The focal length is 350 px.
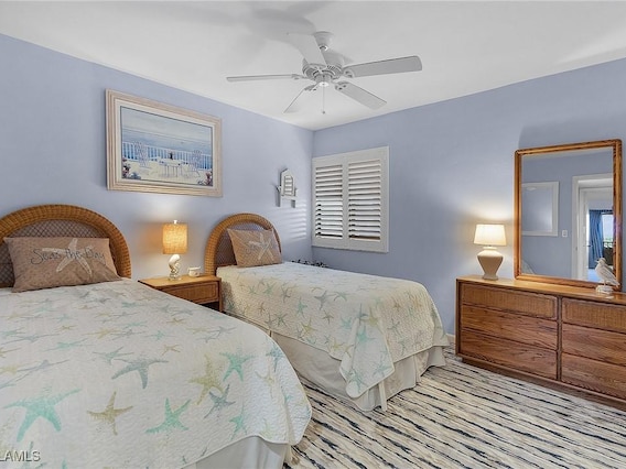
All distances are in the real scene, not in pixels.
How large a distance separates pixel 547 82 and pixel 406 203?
1.75m

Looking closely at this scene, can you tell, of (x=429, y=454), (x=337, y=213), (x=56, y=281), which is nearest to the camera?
(x=429, y=454)

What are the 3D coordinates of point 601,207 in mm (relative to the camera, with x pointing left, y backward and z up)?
(-2387, -2865, 224)

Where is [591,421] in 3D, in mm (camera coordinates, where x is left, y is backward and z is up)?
(-1850, -2301, -1241)

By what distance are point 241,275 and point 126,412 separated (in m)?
2.25

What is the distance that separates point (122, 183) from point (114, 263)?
75cm

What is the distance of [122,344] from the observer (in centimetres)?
154

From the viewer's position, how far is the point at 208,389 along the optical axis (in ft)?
4.88

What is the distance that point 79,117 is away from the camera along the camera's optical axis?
9.98ft

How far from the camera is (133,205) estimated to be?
11.1 feet

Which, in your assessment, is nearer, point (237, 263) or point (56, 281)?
point (56, 281)

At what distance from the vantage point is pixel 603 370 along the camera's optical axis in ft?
8.16

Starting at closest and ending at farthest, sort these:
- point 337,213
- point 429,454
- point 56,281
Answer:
point 429,454 < point 56,281 < point 337,213

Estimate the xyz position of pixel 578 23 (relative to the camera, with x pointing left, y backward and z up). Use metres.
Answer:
(-1.78, -2.32, 1.42)

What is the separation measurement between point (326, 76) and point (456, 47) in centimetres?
103

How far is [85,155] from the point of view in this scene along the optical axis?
308 centimetres

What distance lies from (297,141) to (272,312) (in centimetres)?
274

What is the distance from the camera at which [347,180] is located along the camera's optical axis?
4722mm

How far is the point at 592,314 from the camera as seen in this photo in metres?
2.55

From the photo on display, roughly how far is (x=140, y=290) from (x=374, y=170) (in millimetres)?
3035

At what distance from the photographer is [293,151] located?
4.89m

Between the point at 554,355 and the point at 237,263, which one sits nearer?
the point at 554,355

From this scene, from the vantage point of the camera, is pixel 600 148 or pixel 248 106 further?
pixel 248 106
